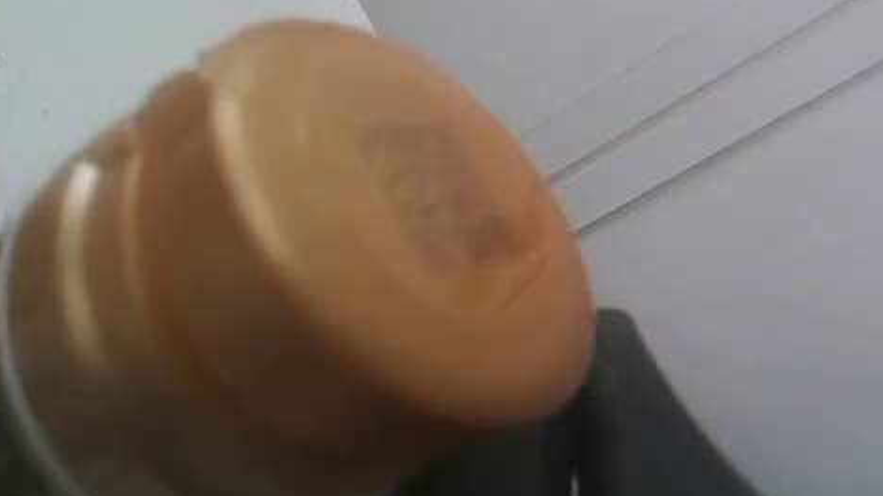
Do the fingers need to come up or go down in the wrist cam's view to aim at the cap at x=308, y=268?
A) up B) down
A
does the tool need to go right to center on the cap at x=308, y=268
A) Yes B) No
B
